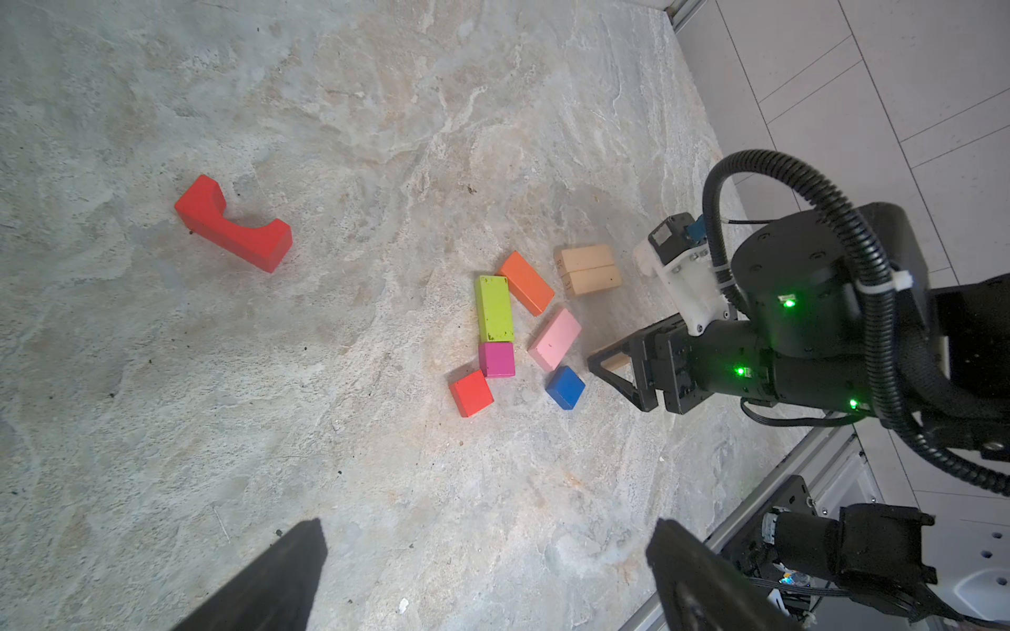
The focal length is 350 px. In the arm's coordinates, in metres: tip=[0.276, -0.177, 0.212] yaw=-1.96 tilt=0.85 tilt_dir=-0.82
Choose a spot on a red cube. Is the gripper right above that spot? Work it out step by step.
Red cube: pixel (471, 393)
Where the gripper would land: (368, 480)
Gap right in the image ≈ 0.077 m
Gap up in the image ≈ 0.064 m
Image right, in the arm's axes = (cos(yaw), sin(yaw)) = (cos(-1.96), sin(-1.96)) = (-0.379, -0.925)
Image up, in the arm's axes = (-sin(yaw), cos(yaw)) = (0.925, -0.379)
Move = gap right × image right + gap up × image up = 0.077 × (-0.379, -0.925) + 0.064 × (0.925, -0.379) = (0.030, -0.095) m
New position = tip + move = (0.276, -0.177) + (0.030, -0.095) = (0.306, -0.272) m
Length of the move = √(0.030² + (-0.095)²) = 0.100 m
Lined up (within 0.02 m)? 0.100 ≥ 0.02, so no
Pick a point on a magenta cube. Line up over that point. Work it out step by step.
Magenta cube: pixel (496, 359)
Where the gripper would land: (368, 480)
Gap right in the image ≈ 0.101 m
Gap up in the image ≈ 0.093 m
Image right, in the arm's axes = (cos(yaw), sin(yaw)) = (cos(-1.96), sin(-1.96)) = (-0.379, -0.925)
Image up, in the arm's axes = (-sin(yaw), cos(yaw)) = (0.925, -0.379)
Move = gap right × image right + gap up × image up = 0.101 × (-0.379, -0.925) + 0.093 × (0.925, -0.379) = (0.048, -0.129) m
New position = tip + move = (0.276, -0.177) + (0.048, -0.129) = (0.324, -0.306) m
Length of the move = √(0.048² + (-0.129)²) = 0.138 m
Lined up before moving (within 0.02 m)? 0.138 ≥ 0.02, so no
